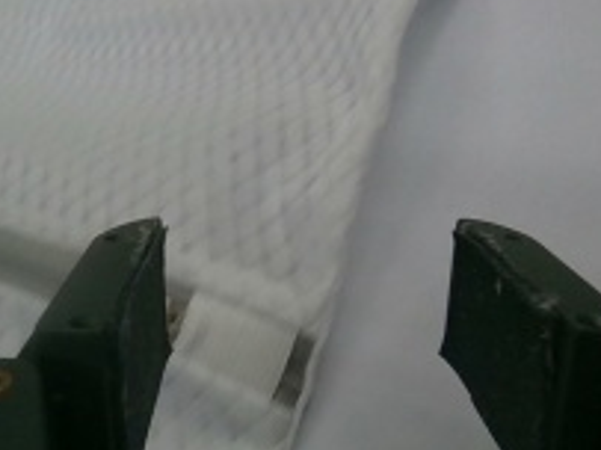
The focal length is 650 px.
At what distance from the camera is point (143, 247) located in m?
0.09

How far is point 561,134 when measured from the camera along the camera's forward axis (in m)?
0.17

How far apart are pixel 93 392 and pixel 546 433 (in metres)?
0.05

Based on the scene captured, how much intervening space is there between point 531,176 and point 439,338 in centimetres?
4.9

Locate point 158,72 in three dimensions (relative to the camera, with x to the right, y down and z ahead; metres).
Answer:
(-0.048, -0.051, 0.217)

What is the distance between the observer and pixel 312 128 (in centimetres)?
18.2

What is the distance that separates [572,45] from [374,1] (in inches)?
2.40

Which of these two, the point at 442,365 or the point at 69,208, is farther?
the point at 69,208

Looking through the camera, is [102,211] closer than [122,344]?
No

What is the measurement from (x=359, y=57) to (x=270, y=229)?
63 millimetres

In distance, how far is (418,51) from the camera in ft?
0.64

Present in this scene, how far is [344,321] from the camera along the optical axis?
0.485 feet

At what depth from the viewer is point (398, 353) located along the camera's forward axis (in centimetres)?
14.1

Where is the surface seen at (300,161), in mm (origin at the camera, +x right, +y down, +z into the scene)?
(0, -17, 177)

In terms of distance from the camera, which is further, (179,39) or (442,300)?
(179,39)

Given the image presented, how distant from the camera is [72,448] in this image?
7.0 centimetres

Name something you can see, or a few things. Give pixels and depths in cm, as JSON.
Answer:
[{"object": "bag", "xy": [90, 84], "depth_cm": 22.3}]

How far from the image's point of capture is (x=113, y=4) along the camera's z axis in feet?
0.81
